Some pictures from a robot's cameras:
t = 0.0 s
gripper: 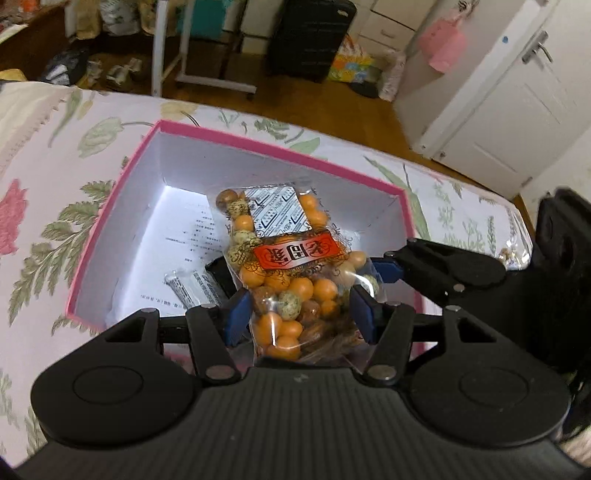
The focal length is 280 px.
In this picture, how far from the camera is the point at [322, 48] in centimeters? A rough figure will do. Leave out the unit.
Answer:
124
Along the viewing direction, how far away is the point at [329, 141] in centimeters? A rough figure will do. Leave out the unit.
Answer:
49
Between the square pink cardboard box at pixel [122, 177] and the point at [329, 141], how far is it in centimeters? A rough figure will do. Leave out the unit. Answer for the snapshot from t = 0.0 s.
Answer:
38
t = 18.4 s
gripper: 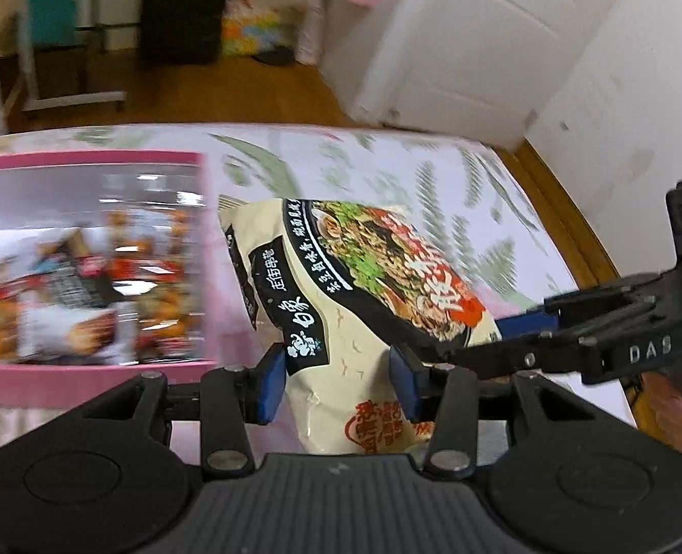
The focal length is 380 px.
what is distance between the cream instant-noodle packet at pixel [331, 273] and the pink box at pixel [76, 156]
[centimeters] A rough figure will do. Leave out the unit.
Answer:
28
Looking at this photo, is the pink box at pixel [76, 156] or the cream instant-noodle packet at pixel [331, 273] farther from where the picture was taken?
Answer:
pink box
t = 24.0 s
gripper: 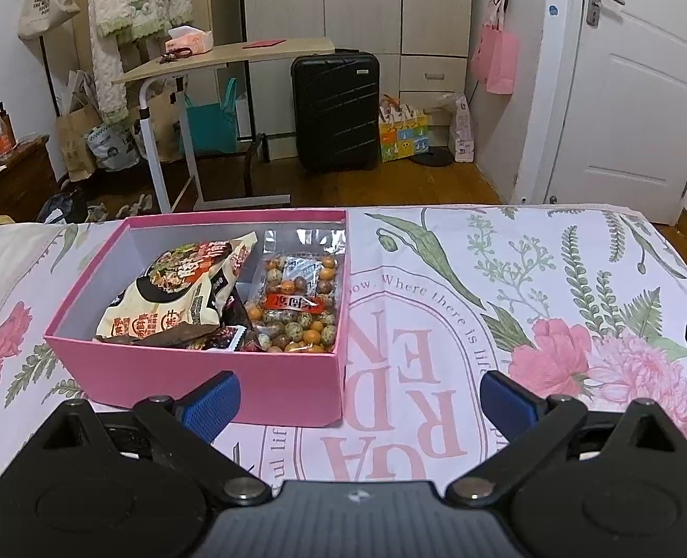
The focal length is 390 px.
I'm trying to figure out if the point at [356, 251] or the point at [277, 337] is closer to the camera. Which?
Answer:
point at [277, 337]
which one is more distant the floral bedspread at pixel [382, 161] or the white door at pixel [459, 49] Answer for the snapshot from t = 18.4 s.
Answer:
white door
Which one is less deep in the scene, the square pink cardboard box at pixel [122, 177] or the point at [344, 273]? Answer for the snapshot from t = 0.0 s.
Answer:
point at [344, 273]
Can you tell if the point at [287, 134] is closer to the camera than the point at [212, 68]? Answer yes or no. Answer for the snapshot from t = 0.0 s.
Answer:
yes
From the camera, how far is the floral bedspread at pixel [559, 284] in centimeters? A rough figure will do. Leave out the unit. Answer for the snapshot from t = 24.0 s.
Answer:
48
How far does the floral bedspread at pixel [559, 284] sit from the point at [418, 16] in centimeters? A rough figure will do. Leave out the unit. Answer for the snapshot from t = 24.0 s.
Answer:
158
